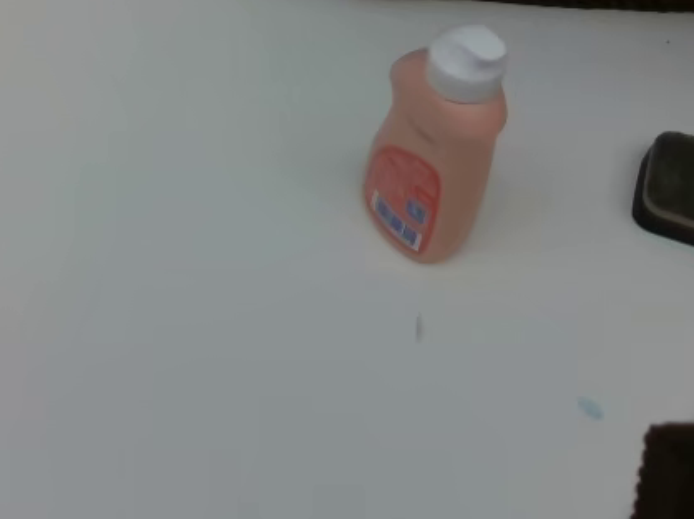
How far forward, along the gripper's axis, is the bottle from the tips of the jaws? 256 millimetres
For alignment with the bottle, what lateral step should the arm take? right by 61 millimetres
